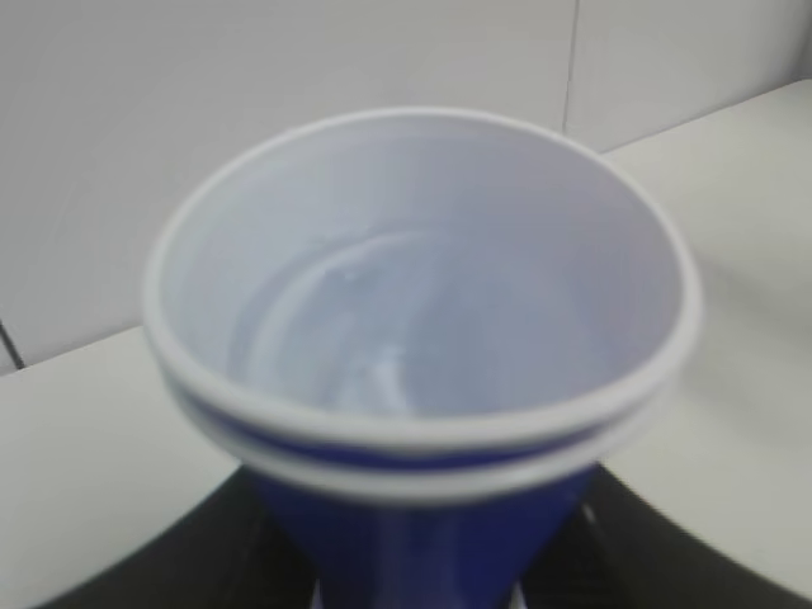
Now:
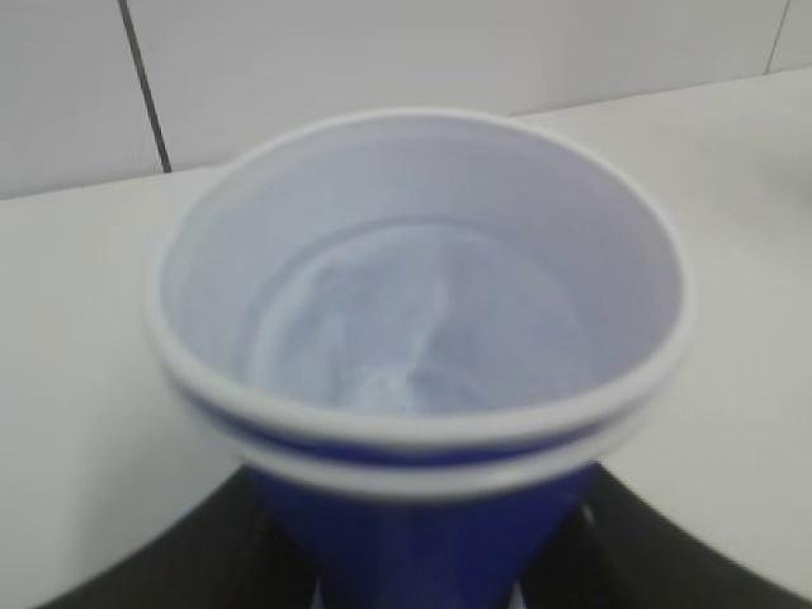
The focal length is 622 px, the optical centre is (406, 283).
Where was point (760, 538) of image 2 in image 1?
out of view
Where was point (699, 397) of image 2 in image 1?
hidden
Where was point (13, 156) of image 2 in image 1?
out of view
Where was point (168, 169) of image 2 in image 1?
[20, 368]
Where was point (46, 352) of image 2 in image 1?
out of view
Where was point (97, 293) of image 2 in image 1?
out of view
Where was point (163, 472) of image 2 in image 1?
out of view
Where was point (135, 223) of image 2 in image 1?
out of view
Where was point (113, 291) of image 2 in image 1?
out of view
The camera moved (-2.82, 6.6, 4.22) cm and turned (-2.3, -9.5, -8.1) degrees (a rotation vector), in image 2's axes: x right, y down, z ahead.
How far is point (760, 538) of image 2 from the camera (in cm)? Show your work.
Same point in image 1: out of view, so can't triangulate
Depth by eye ≈ 15.8 cm
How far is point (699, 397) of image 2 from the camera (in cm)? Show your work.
Same point in image 1: hidden, so can't triangulate
Depth by eye ≈ 19.8 cm
